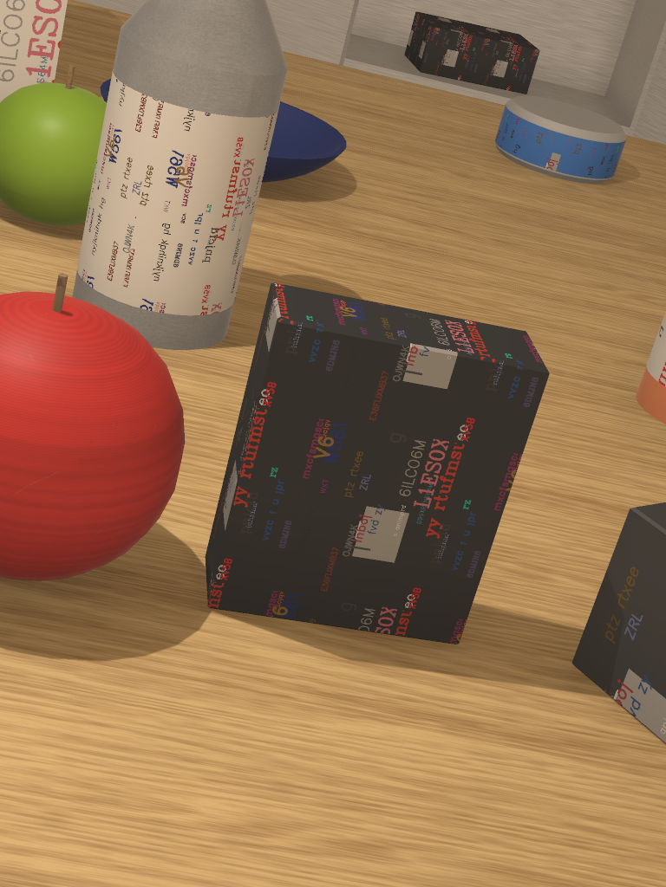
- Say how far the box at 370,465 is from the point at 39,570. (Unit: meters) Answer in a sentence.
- The actual distance between the box at 370,465 and the point at 39,570 is close to 0.094 metres.
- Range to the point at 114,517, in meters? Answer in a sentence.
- The estimated depth of the point at 114,517 from the camera is 0.393 metres.
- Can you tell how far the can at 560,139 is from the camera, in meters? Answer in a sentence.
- The camera sees the can at 560,139 at a depth of 0.983 metres.
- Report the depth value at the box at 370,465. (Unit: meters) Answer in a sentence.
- The distance between the lens and the box at 370,465 is 0.414 metres.
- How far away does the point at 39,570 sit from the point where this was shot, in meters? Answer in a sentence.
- The distance from the camera to the point at 39,570 is 0.398 metres.
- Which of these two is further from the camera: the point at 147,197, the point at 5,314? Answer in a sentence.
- Checking the point at 147,197 against the point at 5,314, the farther from the camera turns out to be the point at 147,197.
